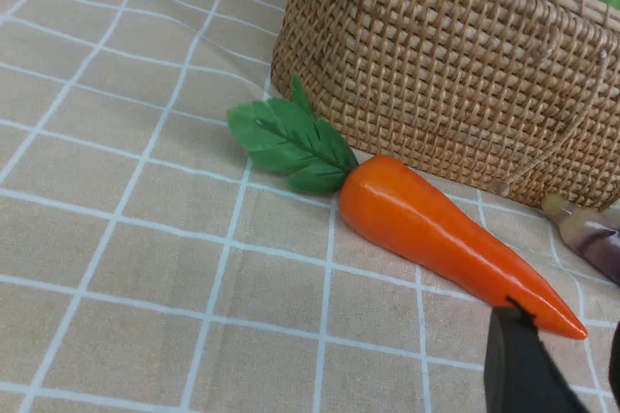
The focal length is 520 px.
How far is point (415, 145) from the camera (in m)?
0.30
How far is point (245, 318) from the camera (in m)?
0.22
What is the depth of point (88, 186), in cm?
23.5
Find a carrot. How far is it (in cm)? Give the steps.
Pixel: (396, 210)
Edge pixels: (387, 249), (435, 188)
Size in pixels = √((435 − 387)² + (249 − 188)²) = 78 px
Actual size ≈ 4.0 cm
Distance = focal length × actual size ÷ size in pixels = 520 × 4.0 ÷ 78 = 26.7 cm
